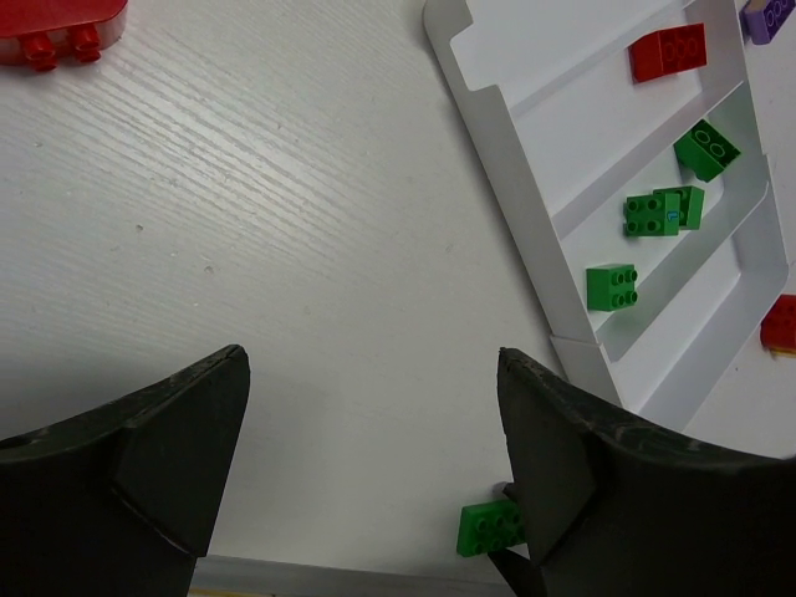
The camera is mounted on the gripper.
How deep is the green lego at (x=703, y=149) relative to the fingertips, in the gripper's pointing direction? I need it in centimeters. No need to be exact.
=> 27 cm in the pointing direction.
With respect to the gripper, is the green lego at (x=703, y=149) located on the left or on the right?
=> I'd say right.
